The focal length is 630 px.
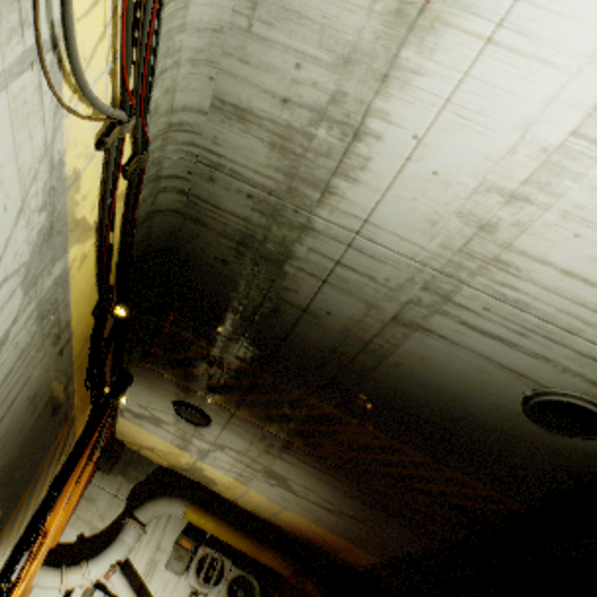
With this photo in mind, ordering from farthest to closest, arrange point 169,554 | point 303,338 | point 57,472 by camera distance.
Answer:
point 169,554
point 57,472
point 303,338

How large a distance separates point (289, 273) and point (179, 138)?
2.15m

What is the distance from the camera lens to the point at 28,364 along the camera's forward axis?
5.31m

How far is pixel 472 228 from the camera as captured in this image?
19.0 ft

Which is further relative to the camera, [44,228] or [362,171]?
[362,171]

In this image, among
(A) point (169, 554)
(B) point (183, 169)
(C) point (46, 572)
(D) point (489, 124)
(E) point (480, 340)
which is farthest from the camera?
(A) point (169, 554)

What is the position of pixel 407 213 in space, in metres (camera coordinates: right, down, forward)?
(0.92, -0.80, 5.89)

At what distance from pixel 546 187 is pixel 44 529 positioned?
10.5 meters

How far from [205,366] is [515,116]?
684 cm

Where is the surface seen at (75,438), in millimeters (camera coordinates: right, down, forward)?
(-3595, 2227, 9972)

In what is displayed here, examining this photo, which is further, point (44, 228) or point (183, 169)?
point (183, 169)

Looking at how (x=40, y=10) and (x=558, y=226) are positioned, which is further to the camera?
(x=558, y=226)

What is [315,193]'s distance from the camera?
606 cm

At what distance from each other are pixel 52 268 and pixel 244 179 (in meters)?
2.30

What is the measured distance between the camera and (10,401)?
5328mm

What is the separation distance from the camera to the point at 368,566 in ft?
51.1

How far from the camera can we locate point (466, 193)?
548 centimetres

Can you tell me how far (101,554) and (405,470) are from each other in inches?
314

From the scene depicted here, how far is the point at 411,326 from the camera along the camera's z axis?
737 cm

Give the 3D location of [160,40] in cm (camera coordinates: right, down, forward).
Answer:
(-106, -200, 453)

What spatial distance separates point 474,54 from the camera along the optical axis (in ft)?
14.4

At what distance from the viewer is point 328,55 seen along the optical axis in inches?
186

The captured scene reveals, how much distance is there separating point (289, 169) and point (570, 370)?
3423 mm
